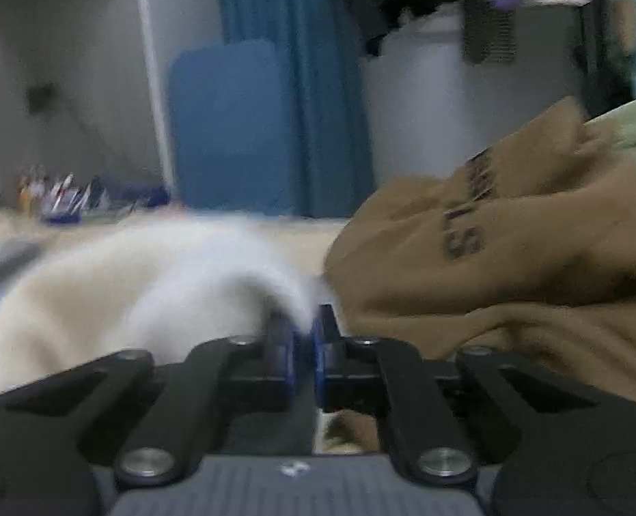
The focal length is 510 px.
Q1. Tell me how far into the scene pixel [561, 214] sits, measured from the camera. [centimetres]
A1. 43.4 cm or so.

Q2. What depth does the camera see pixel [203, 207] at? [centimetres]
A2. That's 161.9 cm.

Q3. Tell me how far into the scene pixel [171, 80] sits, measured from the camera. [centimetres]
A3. About 152.4 cm from the camera.

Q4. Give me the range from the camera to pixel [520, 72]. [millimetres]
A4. Estimated at 2072 mm.

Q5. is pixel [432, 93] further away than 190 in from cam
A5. no

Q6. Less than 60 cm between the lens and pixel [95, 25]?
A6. no

